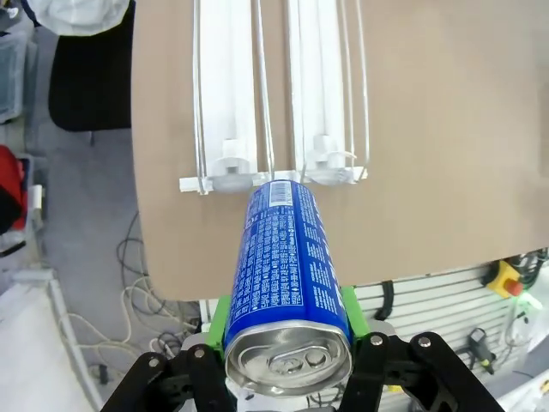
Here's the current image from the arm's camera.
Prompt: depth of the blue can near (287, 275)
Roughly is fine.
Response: 12 cm.

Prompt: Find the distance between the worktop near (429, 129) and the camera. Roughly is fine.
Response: 42 cm.

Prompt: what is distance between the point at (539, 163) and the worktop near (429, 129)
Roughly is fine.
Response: 31 cm.

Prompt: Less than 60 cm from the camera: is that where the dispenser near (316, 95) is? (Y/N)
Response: Y.

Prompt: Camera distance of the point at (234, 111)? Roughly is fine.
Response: 36 cm.

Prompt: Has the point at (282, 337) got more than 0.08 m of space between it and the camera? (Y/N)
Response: Y.

